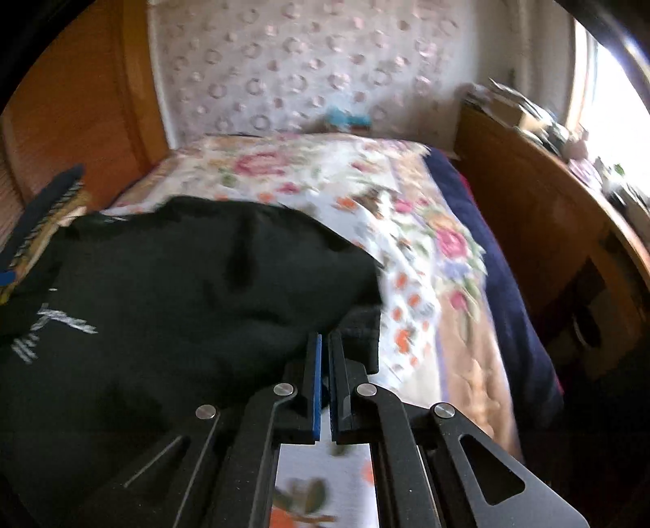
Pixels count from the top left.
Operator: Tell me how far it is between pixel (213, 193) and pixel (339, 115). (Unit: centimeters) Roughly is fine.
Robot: about 125 centimeters
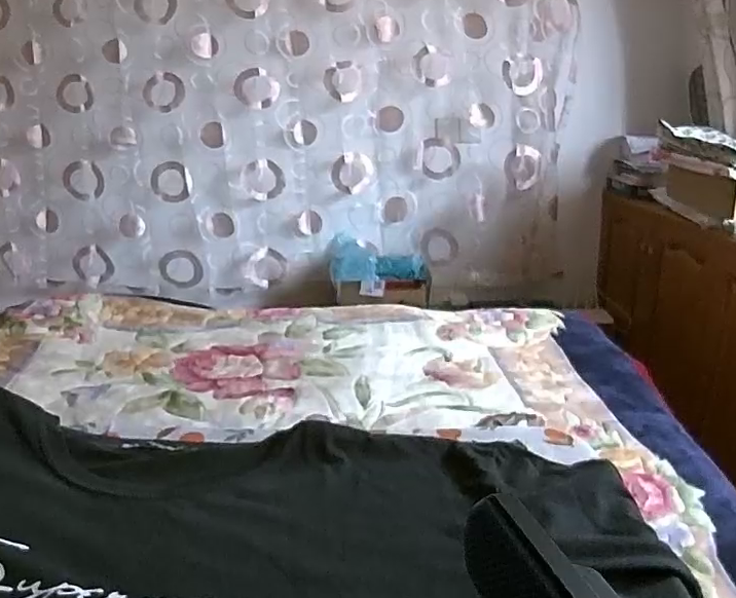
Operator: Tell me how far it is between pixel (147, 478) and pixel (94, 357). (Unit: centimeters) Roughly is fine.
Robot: about 91 centimeters
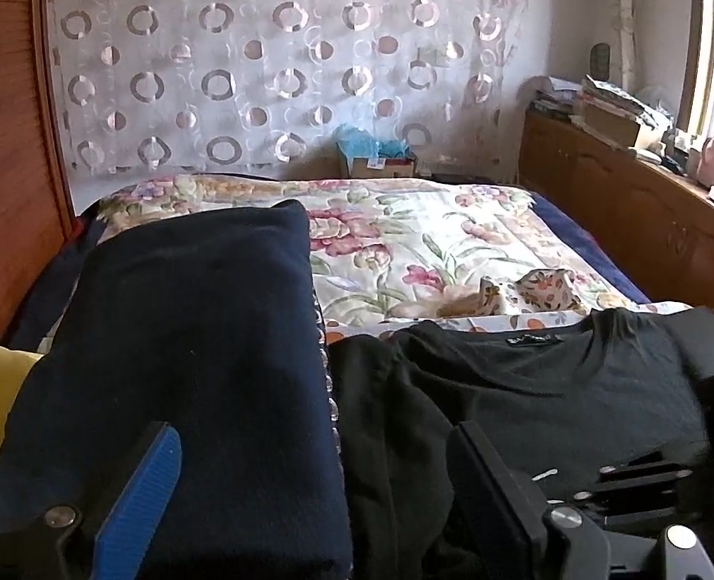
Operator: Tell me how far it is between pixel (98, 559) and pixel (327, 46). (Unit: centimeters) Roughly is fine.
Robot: about 202 centimeters
